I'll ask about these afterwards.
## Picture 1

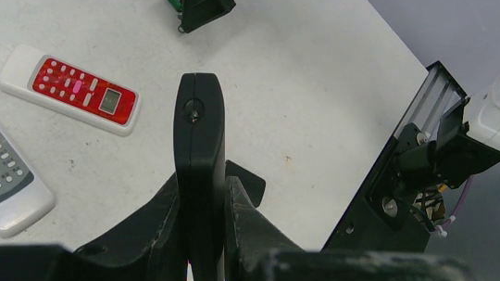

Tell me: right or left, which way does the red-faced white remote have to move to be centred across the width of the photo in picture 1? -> right
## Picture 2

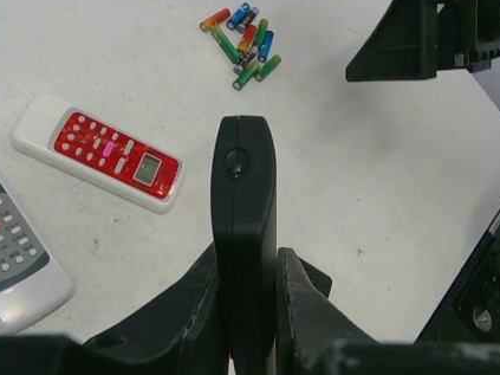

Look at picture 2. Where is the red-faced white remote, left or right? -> left
